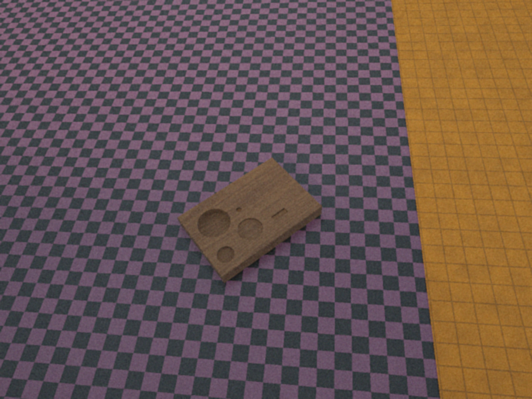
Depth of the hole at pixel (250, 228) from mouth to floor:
4 mm
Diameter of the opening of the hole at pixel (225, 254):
19 mm
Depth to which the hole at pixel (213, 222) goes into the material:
10 mm
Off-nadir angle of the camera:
34 degrees
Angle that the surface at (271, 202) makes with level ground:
0 degrees
